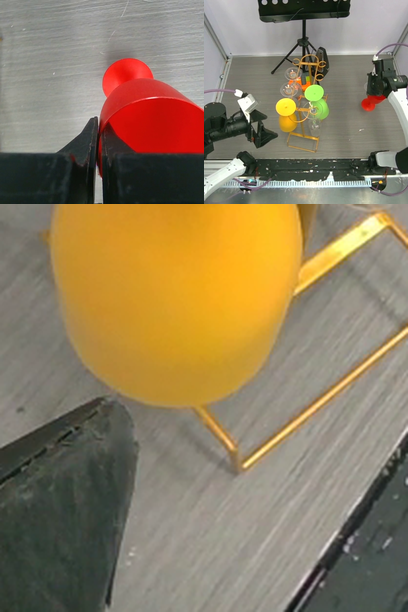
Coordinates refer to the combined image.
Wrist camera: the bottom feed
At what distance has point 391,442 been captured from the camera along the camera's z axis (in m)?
0.482

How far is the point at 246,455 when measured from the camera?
481mm

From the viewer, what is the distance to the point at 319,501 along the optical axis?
476 mm

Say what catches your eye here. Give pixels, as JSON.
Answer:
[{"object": "yellow glass", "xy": [169, 277]}]

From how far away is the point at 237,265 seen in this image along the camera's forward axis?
23.5 cm

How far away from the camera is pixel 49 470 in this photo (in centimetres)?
12.1

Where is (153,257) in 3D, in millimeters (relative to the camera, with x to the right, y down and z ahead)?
(-13, -40, 232)

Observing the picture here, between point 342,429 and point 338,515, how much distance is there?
4.8 centimetres

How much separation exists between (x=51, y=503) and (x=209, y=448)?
0.360m

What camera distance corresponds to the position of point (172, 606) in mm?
466

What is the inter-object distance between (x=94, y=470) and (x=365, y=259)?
15.59 inches

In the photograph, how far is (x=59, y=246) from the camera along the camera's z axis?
263 mm

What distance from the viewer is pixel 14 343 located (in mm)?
491

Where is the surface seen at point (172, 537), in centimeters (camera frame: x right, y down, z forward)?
(-1.3, 6.7, 47.2)
